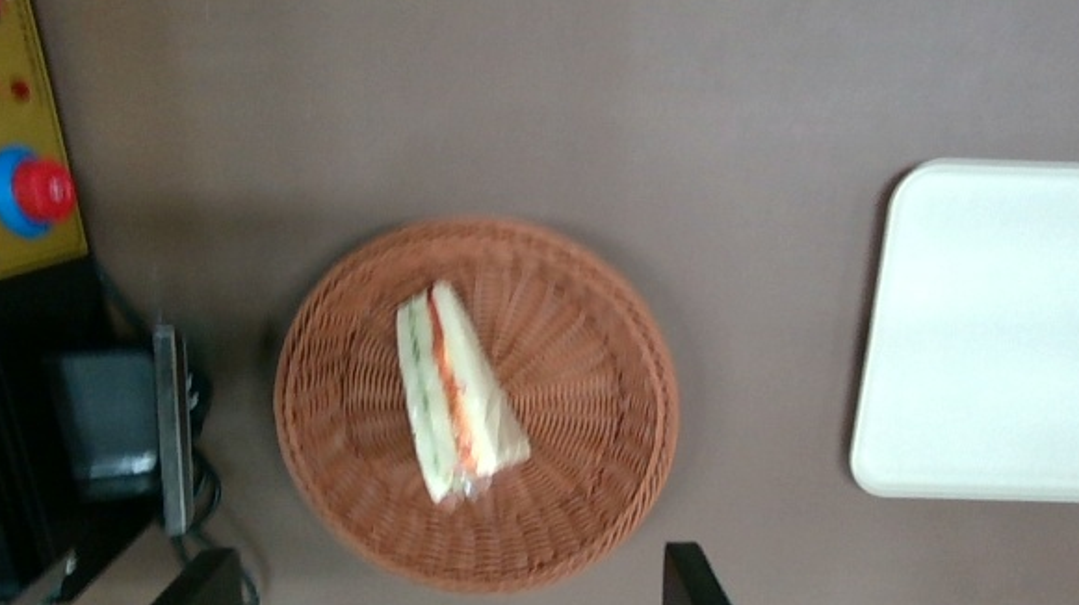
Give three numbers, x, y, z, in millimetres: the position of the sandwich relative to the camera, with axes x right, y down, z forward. [-61, 49, 475]
